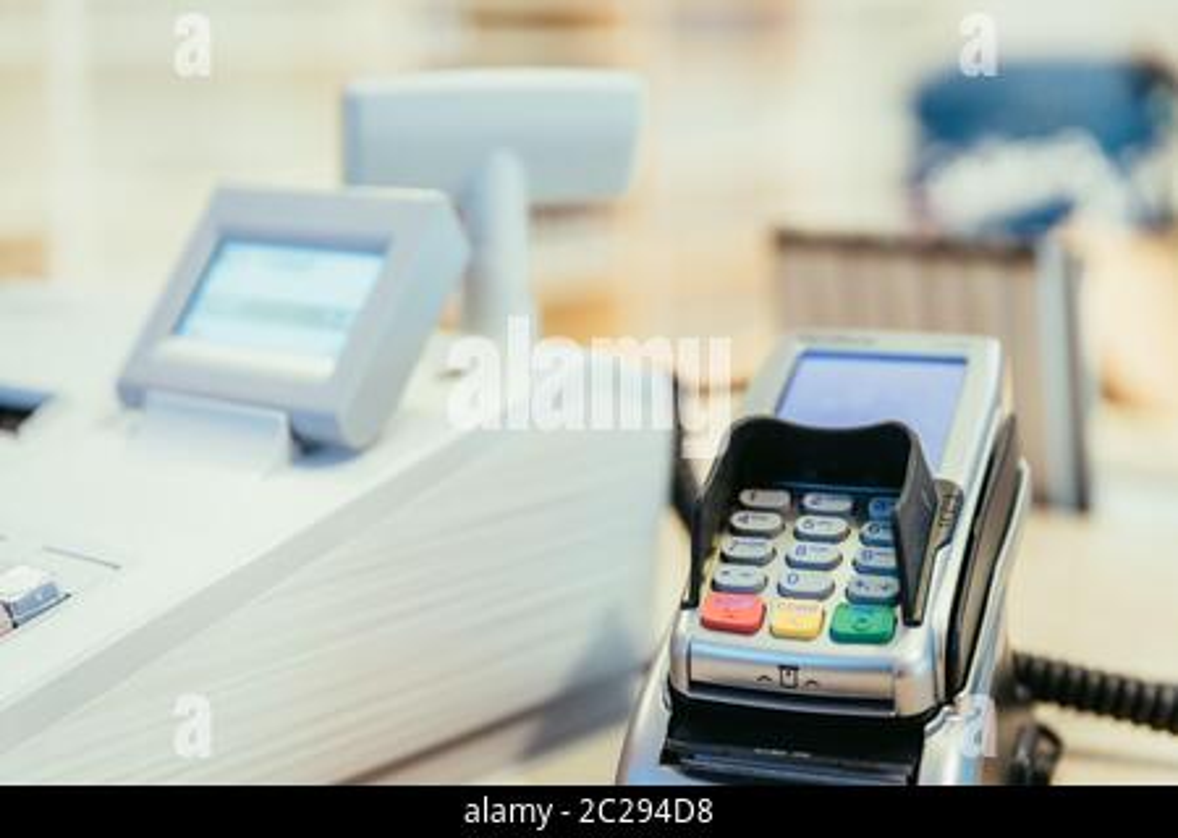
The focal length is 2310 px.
the card payment terminal at pixel (846, 574) depth (from camera): 76 cm
the payment terminal keypad at pixel (807, 569) depth (from camera): 76 cm
the cash register display screen at pixel (281, 297) depth (from camera): 92 cm
the black privacy shield hood at pixel (831, 467) depth (from camera): 79 cm
the register screen bezel at pixel (370, 331) depth (from camera): 87 cm
